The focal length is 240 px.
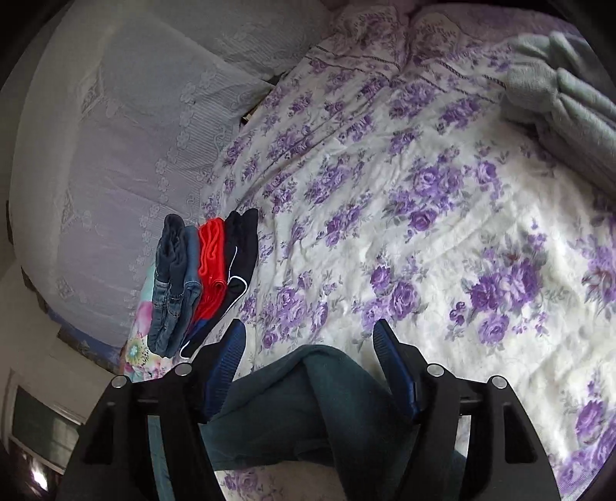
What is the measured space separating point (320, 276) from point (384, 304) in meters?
0.070

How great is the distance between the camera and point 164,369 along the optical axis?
44.8 cm

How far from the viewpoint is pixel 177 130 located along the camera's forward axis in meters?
0.440

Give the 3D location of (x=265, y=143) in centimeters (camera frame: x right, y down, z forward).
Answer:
(-8.5, -22.6, 40.7)

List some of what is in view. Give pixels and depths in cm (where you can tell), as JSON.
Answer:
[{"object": "red garment", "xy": [210, 265], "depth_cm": 31.9}, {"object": "grey knitted blanket", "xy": [569, 100]}, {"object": "bed", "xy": [423, 239], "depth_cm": 13.7}]

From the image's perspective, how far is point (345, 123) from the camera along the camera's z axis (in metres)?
0.299

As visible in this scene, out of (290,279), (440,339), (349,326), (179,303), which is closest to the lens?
(440,339)

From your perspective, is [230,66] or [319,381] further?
[230,66]

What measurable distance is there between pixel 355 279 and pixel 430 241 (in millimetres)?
60

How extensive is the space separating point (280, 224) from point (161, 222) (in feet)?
1.811

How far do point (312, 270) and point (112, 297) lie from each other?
41.55 inches

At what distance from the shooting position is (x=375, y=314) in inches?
5.49

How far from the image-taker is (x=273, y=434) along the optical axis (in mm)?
121

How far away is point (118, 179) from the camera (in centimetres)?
50.7

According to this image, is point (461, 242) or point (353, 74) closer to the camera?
point (461, 242)

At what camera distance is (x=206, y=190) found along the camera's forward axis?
538 mm

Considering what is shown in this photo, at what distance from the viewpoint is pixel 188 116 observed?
1.377 ft

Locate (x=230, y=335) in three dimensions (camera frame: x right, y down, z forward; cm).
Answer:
(-3.6, 3.3, 10.0)
